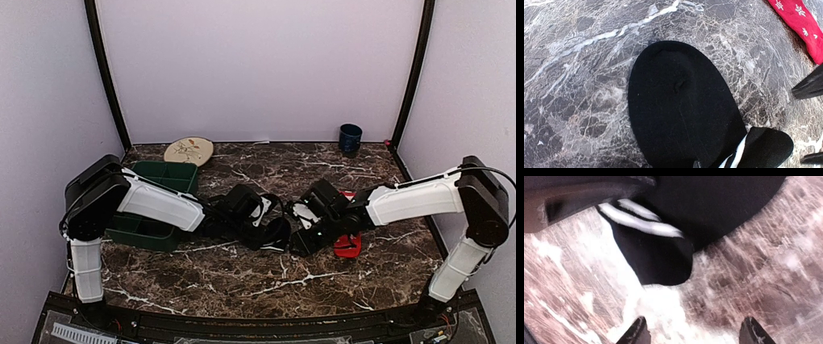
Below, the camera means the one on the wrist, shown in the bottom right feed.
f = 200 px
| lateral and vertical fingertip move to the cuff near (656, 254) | 24 millimetres left, 23 millimetres up |
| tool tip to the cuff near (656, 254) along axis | 42 millimetres |
